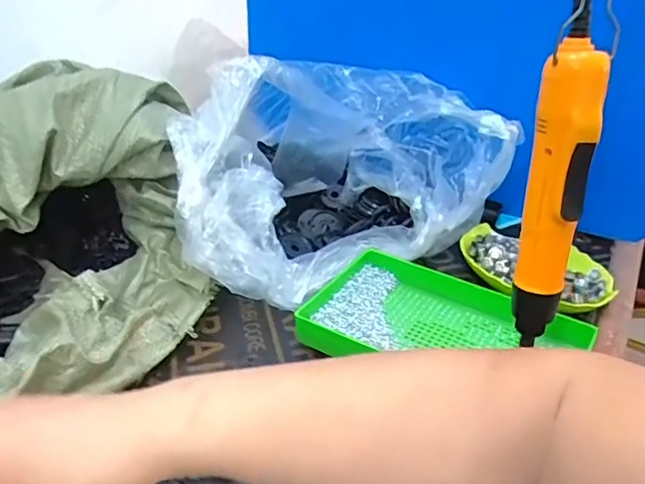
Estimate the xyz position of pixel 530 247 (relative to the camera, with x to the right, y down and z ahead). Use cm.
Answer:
(13.7, 0.3, 36.2)

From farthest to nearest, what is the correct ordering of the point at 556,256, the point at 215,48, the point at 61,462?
the point at 215,48, the point at 556,256, the point at 61,462

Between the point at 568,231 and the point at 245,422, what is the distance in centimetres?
22.9

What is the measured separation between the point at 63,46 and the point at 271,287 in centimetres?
72.4

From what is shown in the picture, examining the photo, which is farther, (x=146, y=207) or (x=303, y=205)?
(x=303, y=205)

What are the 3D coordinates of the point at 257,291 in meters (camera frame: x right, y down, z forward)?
(-0.063, 0.048, 0.532)

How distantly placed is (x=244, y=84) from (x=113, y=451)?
1.274 feet

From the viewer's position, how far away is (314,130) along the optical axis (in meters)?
0.715

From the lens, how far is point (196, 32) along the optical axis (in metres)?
0.907

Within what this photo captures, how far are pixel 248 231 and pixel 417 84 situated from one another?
0.320 metres

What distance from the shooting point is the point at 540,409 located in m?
0.284

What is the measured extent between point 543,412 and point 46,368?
14.06 inches

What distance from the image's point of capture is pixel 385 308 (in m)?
0.565

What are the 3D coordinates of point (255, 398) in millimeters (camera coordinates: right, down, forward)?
(-37, 86, 300)

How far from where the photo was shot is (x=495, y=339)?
531mm

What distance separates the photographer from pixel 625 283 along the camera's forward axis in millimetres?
716

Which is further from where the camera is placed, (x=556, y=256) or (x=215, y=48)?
(x=215, y=48)

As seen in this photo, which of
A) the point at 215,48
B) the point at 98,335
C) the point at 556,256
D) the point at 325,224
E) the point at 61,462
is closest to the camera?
the point at 61,462

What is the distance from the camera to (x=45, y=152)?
20.80 inches

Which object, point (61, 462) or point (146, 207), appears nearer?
point (61, 462)

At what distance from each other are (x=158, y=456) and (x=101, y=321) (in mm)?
235

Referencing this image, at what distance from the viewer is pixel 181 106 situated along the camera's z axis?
63.1 centimetres

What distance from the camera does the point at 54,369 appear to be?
1.413ft
